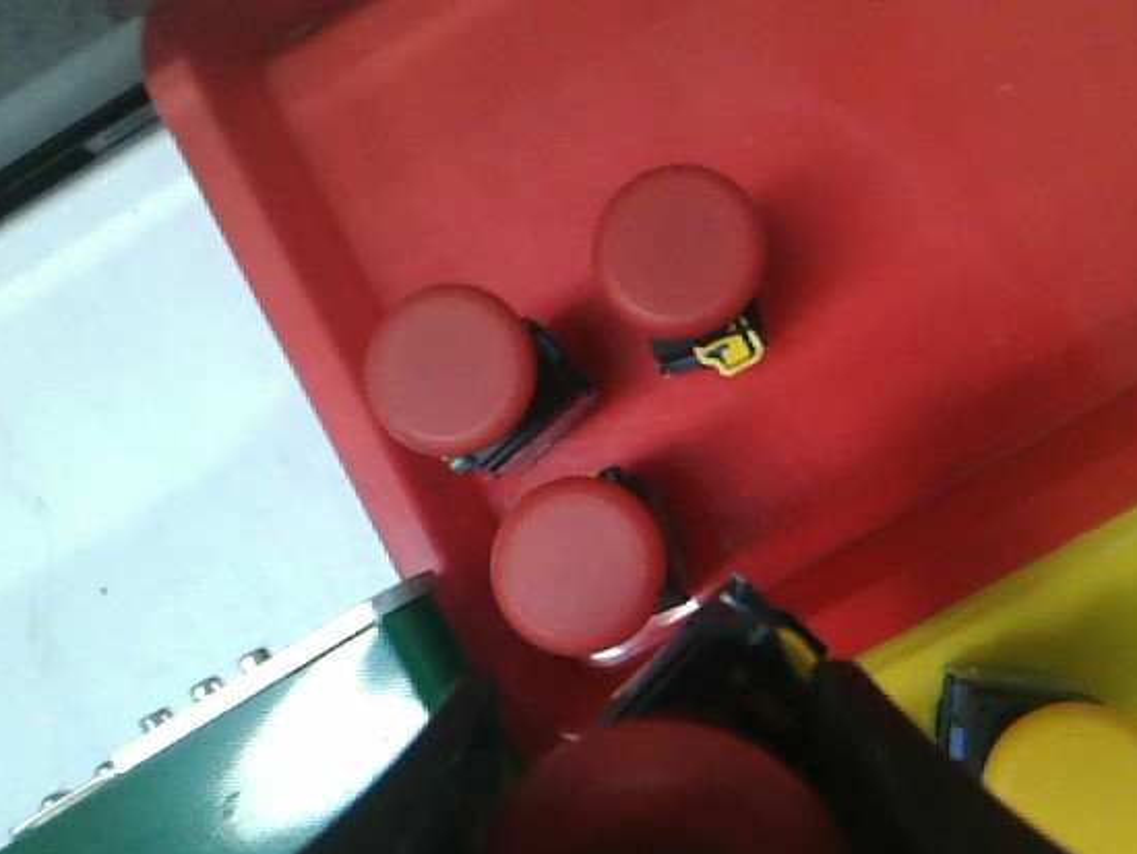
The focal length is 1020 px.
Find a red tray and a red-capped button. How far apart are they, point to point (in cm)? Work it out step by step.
Red tray: at (1036, 298), depth ≈ 28.4 cm
Red-capped button: at (453, 367), depth ≈ 22.4 cm
Offset in the image plane ≈ 15.3 cm
Depth offset = 28.4 − 22.4 = 6.0 cm
Total distance = √(offset in the image plane² + depth offset²) = √(15.3² + 6.0²) = 16.4 cm
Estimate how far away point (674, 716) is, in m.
0.109
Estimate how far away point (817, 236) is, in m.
0.292
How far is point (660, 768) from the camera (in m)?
0.089
